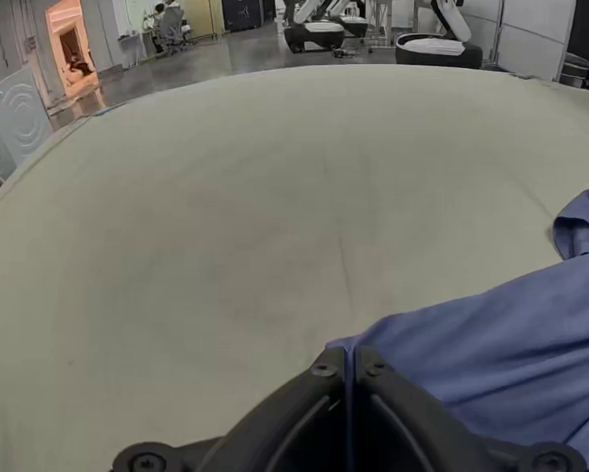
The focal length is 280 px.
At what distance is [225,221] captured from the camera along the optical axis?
24.7cm

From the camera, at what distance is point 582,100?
469 millimetres

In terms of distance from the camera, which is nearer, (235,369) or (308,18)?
(235,369)

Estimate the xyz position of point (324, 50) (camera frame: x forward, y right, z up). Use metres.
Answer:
(2.911, 0.274, 2.193)

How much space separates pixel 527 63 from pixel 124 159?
10.338ft

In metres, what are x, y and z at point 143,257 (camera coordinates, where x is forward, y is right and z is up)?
(0.231, -0.133, -0.019)

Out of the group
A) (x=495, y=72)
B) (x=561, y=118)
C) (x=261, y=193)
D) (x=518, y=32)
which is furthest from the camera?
(x=518, y=32)

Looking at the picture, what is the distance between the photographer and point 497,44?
2.054 metres

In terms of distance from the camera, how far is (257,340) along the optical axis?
0.543 feet

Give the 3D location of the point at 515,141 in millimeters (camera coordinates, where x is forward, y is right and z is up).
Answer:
(296, 300, 132)

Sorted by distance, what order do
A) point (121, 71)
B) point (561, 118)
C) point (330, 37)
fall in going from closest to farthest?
point (561, 118)
point (330, 37)
point (121, 71)

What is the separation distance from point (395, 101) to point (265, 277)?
38.2 cm

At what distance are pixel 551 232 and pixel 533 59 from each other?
2.911 metres

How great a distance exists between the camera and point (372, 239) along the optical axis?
0.210 metres

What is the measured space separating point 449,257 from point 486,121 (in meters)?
0.308

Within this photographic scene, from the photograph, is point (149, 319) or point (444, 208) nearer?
point (149, 319)

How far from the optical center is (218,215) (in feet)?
0.836

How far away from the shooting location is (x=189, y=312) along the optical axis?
18.6 cm

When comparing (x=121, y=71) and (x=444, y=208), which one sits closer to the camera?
(x=444, y=208)

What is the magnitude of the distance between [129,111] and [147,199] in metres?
0.489

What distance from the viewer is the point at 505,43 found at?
193.2 cm

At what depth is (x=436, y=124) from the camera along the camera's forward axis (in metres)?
0.343

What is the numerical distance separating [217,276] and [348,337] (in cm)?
10.4
